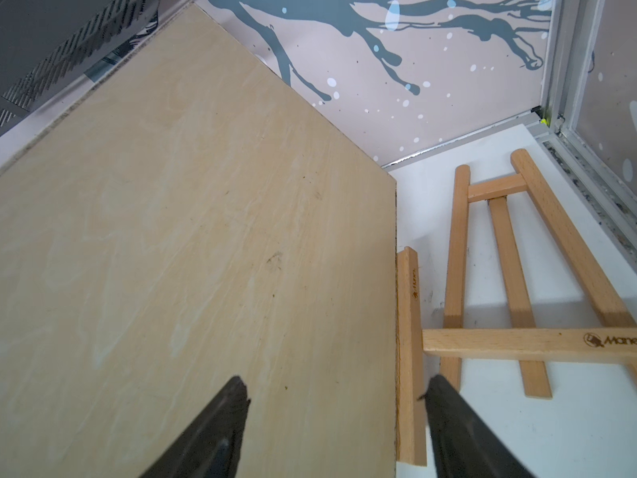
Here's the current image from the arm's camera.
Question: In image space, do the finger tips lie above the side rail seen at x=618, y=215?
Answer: no

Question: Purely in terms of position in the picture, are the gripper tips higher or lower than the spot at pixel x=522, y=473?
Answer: higher

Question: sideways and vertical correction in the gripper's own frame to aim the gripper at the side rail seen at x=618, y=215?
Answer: 13.1 inches right / 1.3 inches down

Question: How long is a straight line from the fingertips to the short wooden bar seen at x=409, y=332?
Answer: ~7.4 inches

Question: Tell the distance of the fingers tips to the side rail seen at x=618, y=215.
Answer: ~16.1 inches

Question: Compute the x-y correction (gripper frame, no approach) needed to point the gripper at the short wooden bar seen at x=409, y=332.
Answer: 2.8 inches right / 4.3 inches down

